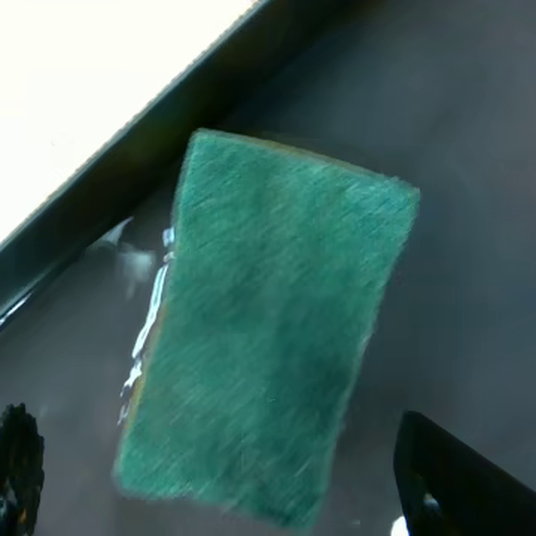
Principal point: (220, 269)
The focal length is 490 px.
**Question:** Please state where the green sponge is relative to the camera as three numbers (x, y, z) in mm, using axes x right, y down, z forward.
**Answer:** (18, -11, 110)

